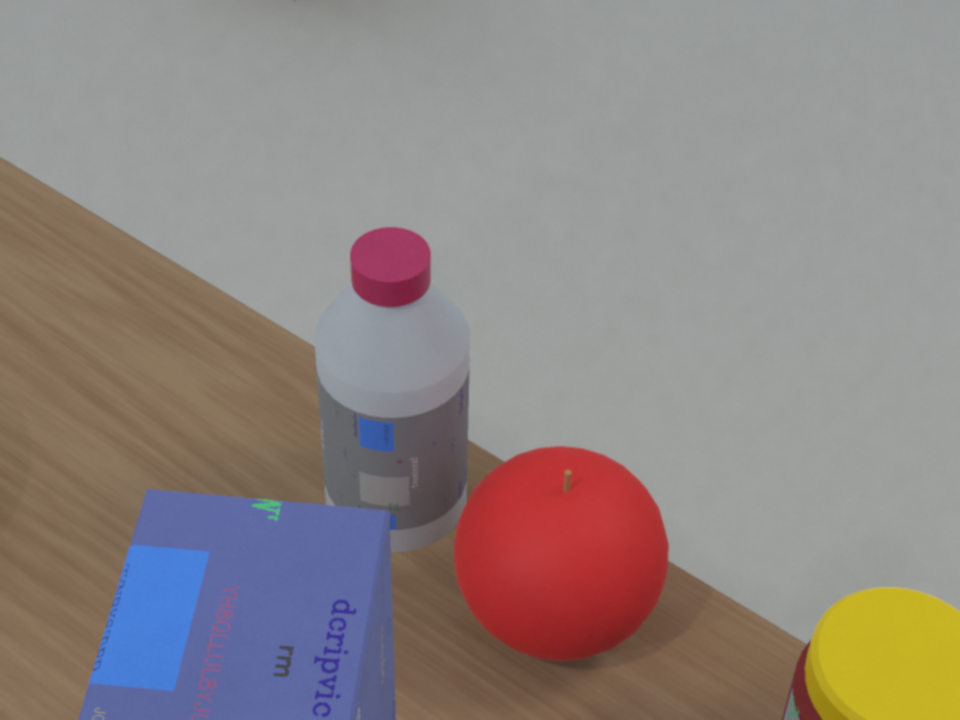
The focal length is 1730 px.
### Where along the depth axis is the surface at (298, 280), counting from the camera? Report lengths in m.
2.00 metres.

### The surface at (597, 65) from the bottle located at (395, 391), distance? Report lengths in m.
1.71 metres.

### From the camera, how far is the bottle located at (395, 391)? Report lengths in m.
0.65 metres.

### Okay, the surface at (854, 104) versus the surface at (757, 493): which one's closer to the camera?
The surface at (757, 493).

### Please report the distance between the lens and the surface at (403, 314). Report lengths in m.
0.64 metres.

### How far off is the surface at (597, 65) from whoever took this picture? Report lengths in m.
2.30 metres.

